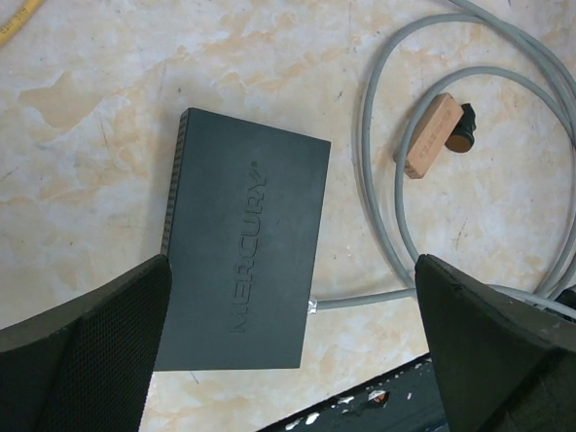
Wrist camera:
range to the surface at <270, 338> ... 28.1 cm.
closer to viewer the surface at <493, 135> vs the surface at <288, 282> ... The surface at <288, 282>.
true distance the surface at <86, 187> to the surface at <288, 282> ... 14.0 cm.
